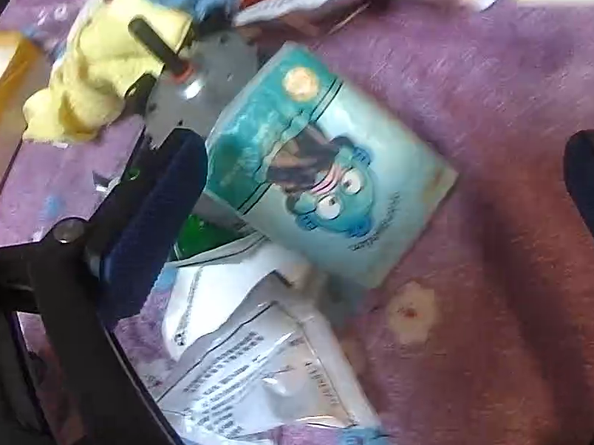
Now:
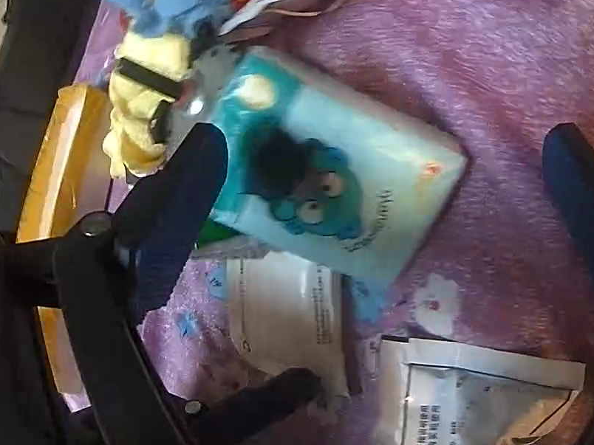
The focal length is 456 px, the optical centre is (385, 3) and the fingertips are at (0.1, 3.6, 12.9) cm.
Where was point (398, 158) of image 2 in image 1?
[413, 167]
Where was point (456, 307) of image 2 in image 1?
[432, 317]
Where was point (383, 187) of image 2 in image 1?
[395, 191]
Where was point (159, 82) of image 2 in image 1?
[163, 52]
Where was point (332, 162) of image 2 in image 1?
[356, 161]
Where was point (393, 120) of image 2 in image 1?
[412, 135]
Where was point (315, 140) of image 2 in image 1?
[345, 138]
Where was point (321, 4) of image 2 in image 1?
[323, 23]
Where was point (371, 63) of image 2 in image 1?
[376, 86]
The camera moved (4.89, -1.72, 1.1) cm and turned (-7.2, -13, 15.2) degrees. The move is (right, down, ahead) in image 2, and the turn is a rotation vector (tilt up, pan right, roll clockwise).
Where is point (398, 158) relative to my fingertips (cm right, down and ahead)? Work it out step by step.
Match in image 1: (413, 167)
Lens distortion: small
Without the rotation = (413, 167) rotated by (7.2, 13, -15.2) degrees = (552, 85)
Disparity in x = 552 - 398 = 154 px
Pixels from centre = 552 - 385 = 167 px
Depth = (focal length * move right - pixels from centre * move ahead) / disparity = (456 * 4.89 - 167 * 1.1) / 154 = (2229.84 - 183.7) / 154 = 2046.14 / 154 = 13.3 cm
Right of the camera ~ 0.4 cm
Down from the camera ~ 4.7 cm
Offset = (right, down, depth) - fingertips = (0.4, 4.7, 13.3) - (0.1, 3.6, 12.9) = (0.3, 1.1, 0.4) cm
If I closed now, would that point be between the fingertips? maybe
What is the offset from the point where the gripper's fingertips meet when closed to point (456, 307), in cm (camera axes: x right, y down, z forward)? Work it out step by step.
Match in image 1: (432, 317)
Lens distortion: too large to triangulate
Estimated depth ~ 11.9 cm
Right of the camera ~ 2.2 cm
Down from the camera ~ 9.6 cm
Offset = (right, down, depth) - fingertips = (2.2, 9.6, 11.9) - (0.1, 3.6, 12.9) = (2.1, 6.0, -1.0) cm
If I closed now, would that point be between the fingertips? no
